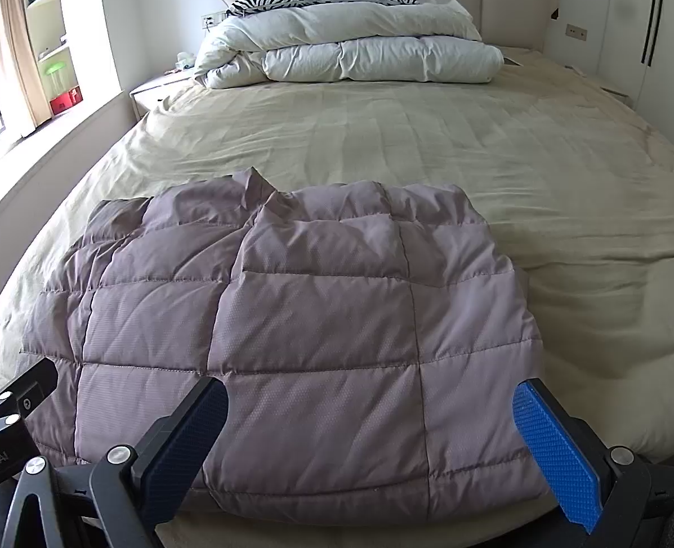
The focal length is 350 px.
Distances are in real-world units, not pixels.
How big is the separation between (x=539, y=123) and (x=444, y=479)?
808mm

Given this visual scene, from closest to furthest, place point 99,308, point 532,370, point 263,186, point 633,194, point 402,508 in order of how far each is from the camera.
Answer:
point 402,508, point 532,370, point 99,308, point 263,186, point 633,194

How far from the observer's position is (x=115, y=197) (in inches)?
21.58

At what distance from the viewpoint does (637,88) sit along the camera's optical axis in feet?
4.181

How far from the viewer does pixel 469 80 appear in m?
0.871

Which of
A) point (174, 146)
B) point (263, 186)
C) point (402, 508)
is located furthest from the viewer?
point (174, 146)

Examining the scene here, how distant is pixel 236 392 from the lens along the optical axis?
0.201m

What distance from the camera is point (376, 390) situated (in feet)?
0.680

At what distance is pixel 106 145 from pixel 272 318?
183.5 centimetres

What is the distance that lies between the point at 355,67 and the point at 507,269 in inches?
33.88

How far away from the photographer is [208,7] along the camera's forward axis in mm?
1492

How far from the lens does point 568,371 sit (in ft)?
0.894

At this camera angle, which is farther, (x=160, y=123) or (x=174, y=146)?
(x=160, y=123)

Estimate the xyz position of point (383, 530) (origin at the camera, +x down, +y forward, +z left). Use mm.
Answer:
(183, 197, -28)

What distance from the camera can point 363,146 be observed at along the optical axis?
1.964ft

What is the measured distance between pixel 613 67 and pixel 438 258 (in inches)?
96.82

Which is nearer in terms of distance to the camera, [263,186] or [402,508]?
[402,508]

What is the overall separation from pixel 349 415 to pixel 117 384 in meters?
0.174

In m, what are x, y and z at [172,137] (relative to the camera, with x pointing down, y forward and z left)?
(-0.322, 0.714, 0.395)

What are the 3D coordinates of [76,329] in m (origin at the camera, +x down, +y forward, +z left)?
(0.048, 0.250, 0.241)

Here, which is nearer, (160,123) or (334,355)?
(334,355)

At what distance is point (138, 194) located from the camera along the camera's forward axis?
54.6 centimetres

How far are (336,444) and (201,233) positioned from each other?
0.210 metres
